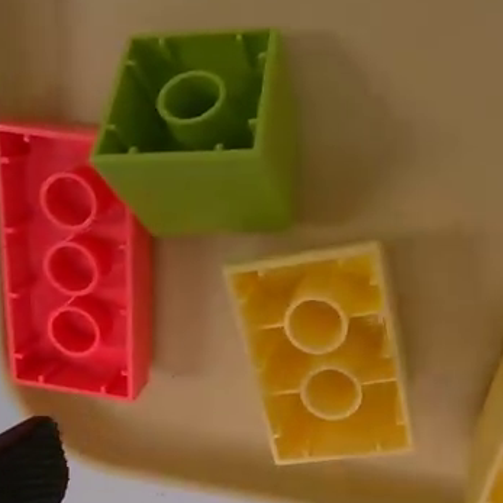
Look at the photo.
Operator: How far must I push the gripper forward so the fingertips line up with the green block at (193,97)? (Unit: cm)
Robot: 4.7 cm.
Operator: In the camera's picture, would you move the gripper up or down to point at the green block at (193,97)?
Robot: Up.
Operator: Is the closest approach of the TCP's axis to the narrow red block at (77,255) within 3 cm?
Robot: No.
Operator: How should I move, left or right, to get my gripper in line with the green block at (193,97)?
Robot: Left.
Operator: fingertips to the narrow red block at (77,255), forward component along the gripper's pointing direction only? (Unit: cm)
Robot: 5.2 cm.
